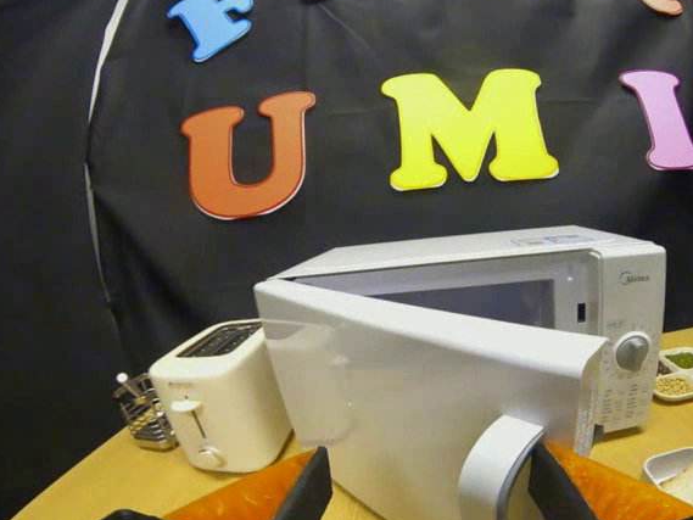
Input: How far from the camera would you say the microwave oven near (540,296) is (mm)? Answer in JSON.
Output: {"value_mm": 367}
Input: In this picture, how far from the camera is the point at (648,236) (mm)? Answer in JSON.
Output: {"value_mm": 681}
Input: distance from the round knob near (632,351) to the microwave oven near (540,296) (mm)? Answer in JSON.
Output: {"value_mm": 123}
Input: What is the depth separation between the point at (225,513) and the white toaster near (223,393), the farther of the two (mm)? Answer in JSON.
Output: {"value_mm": 309}
